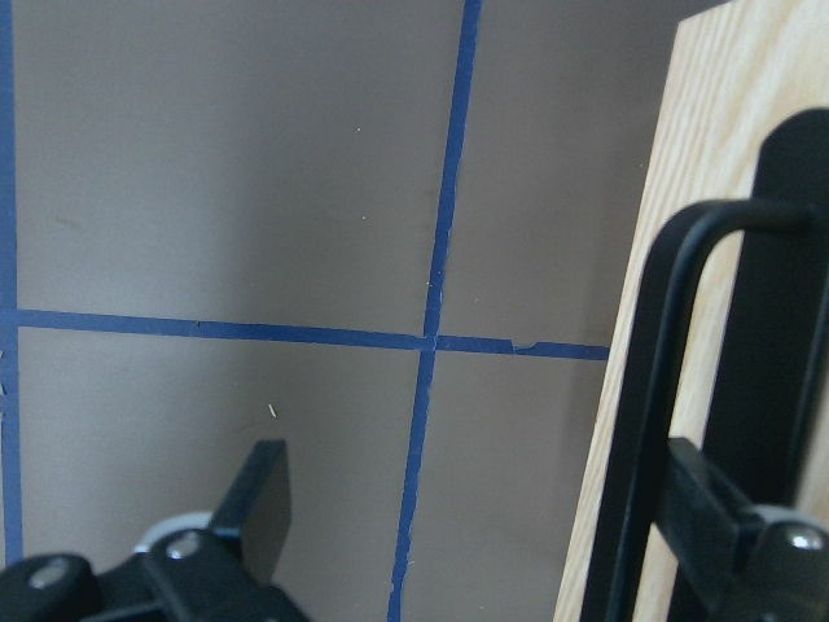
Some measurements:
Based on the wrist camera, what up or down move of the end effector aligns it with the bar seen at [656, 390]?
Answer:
0.027 m up
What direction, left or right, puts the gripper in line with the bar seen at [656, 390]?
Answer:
Right
